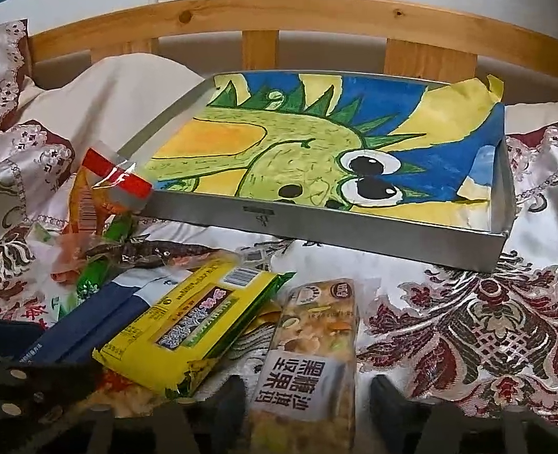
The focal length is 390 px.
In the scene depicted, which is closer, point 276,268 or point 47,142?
point 276,268

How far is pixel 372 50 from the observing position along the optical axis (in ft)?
1.52

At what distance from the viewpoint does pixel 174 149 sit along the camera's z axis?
42.1cm

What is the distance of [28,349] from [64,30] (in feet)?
1.93

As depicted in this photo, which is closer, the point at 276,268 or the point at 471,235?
the point at 471,235

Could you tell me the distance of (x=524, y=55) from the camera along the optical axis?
15.64 inches

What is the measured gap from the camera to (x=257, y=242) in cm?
28.3

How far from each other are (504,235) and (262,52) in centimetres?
40.3

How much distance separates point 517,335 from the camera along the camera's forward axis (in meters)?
0.17

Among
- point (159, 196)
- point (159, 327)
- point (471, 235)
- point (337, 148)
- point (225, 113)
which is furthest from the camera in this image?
point (225, 113)

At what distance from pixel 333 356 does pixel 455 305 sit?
4.26 inches

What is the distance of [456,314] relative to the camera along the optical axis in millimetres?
185

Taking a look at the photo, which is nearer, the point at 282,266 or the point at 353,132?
the point at 282,266

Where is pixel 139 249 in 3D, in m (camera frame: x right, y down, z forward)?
(-0.091, 0.013, 0.242)

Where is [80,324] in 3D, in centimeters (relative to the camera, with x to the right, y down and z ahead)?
(-10.6, 4.7, 18.4)

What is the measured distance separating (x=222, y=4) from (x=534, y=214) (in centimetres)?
45.2

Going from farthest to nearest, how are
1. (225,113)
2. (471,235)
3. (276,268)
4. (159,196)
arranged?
1. (225,113)
2. (159,196)
3. (276,268)
4. (471,235)

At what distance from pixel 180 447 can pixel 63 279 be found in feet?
0.77

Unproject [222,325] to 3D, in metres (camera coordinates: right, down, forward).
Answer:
(-0.027, 0.046, 0.179)

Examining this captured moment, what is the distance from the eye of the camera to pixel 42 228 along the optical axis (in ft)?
0.95

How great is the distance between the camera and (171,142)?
432 mm

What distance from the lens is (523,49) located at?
1.293ft

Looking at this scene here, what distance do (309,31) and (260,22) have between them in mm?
66
